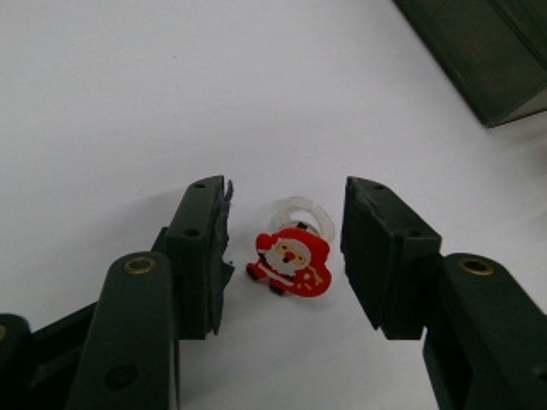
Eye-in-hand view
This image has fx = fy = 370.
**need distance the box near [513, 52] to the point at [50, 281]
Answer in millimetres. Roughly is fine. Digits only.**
197

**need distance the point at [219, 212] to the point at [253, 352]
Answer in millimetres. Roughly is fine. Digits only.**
44

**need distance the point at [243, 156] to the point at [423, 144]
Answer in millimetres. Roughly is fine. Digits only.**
83

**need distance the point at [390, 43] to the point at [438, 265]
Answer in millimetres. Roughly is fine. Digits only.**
152

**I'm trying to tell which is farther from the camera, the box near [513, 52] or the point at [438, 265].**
box near [513, 52]

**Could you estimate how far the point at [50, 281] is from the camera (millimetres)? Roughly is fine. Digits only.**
96

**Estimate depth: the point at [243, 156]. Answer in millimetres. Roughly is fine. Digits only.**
132

